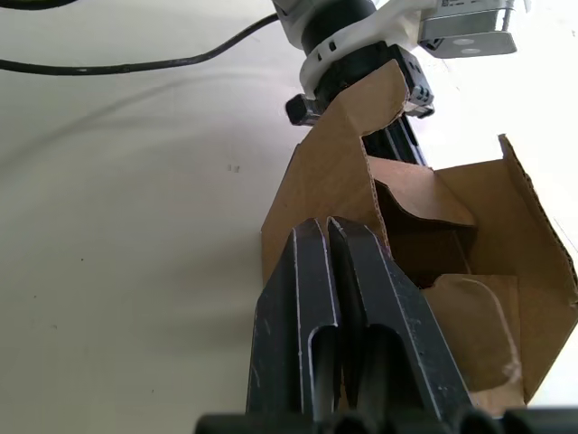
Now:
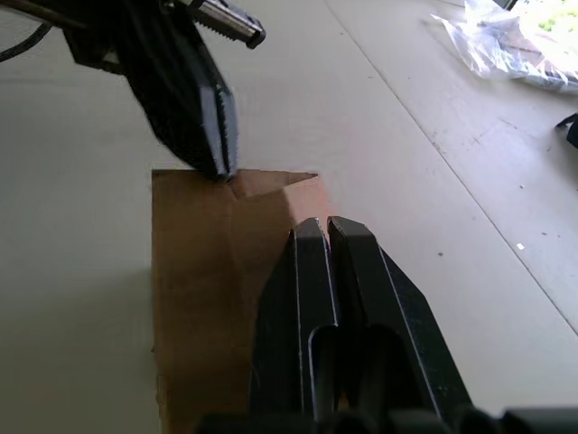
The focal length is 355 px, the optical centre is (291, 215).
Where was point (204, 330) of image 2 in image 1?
hidden
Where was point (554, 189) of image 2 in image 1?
out of view
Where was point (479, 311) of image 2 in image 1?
hidden
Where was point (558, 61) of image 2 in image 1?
out of view
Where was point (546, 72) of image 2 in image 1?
out of view
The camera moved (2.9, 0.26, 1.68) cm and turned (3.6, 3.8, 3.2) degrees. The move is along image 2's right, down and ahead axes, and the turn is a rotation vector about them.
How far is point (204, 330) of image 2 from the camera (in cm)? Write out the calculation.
In image 1: hidden, so can't triangulate
Depth ≈ 9.6 cm
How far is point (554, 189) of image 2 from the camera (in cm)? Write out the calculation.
In image 1: out of view, so can't triangulate
Depth ≈ 30.0 cm
